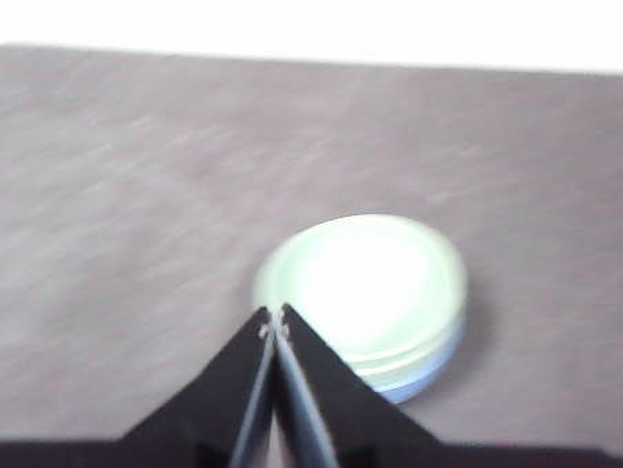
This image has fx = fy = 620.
Q1. I need to know which is nearer the camera, the spot at pixel (80, 228) or the spot at pixel (144, 304). Return JSON.
A1. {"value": "spot at pixel (144, 304)"}

Q2. How far into the scene is the spot at pixel (33, 101), counting from the camera? In metres, please. A rough figure will do. Return JSON.
A2. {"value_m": 0.86}

Q3. The spot at pixel (503, 141) — depth? In metres, please. A rough figure will do. Return JSON.
A3. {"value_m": 0.67}

Q4. Tell me the distance between the spot at pixel (367, 322) and the spot at pixel (80, 228). In metres, please. A rough figure will do. Return JSON.
A4. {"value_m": 0.34}

Q5. i need the depth for the spot at pixel (367, 322)
In metres, please. A rough figure will do. Return JSON.
A5. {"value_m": 0.46}

